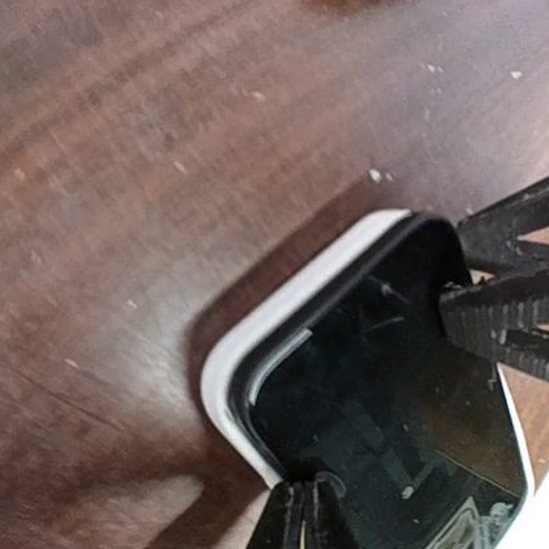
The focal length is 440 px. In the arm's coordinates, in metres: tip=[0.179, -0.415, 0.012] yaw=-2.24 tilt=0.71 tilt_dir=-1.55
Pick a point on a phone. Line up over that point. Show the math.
Phone: pixel (341, 383)
Where the gripper would land: (275, 481)
Offset right in the image ≈ 0.007 m
Offset up in the image ≈ 0.028 m
Image right, in the arm's axes = (cos(yaw), sin(yaw)) = (cos(-2.24), sin(-2.24)) = (-0.620, -0.784)
Image up, in the arm's axes = (-sin(yaw), cos(yaw)) = (0.784, -0.620)
Move = offset right × image right + offset up × image up = 0.007 × (-0.620, -0.784) + 0.028 × (0.784, -0.620) = (0.018, -0.023) m
Goal = tip + move = (0.179, -0.415) + (0.018, -0.023) = (0.197, -0.438) m
Length of the move = √(0.018² + (-0.023)²) = 0.029 m
Lined up before moving (within 0.02 m)? 0.029 ≥ 0.02, so no
